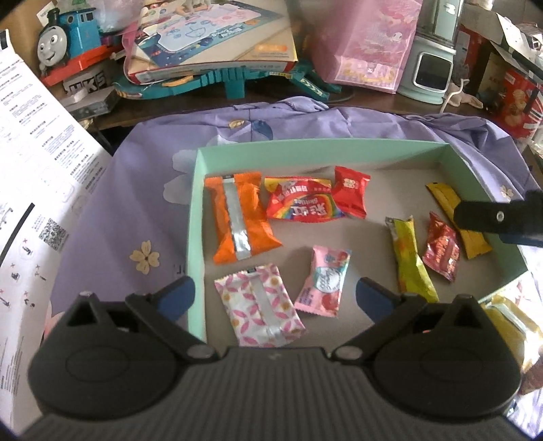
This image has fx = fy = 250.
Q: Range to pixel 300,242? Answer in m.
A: Estimated at 0.270 m.
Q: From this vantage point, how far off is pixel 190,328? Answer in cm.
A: It's about 16.2 cm away.
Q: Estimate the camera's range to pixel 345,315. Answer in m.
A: The depth is 0.221 m.
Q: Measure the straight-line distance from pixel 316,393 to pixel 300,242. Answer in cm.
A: It's about 22.5 cm.
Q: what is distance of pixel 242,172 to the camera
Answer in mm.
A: Estimated at 316 mm.
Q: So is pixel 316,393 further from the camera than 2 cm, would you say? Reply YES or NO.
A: YES
